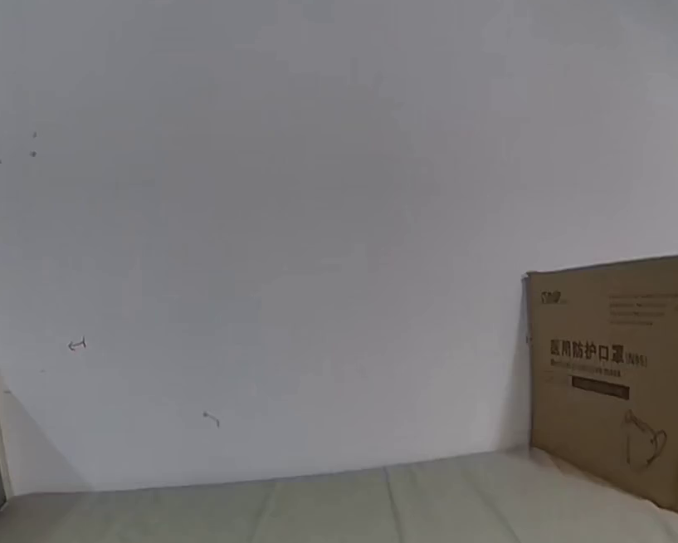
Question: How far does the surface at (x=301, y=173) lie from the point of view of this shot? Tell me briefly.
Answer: Depth: 1.25 m.

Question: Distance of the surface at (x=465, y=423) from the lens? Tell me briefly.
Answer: Maybe 1.28 m.

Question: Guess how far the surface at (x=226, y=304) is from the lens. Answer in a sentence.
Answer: I'd say 1.17 m.

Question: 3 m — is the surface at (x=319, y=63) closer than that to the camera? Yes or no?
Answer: yes

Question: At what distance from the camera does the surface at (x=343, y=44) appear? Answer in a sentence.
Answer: I'd estimate 1.32 m.

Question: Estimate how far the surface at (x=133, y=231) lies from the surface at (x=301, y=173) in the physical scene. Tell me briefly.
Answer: 0.46 m or so.

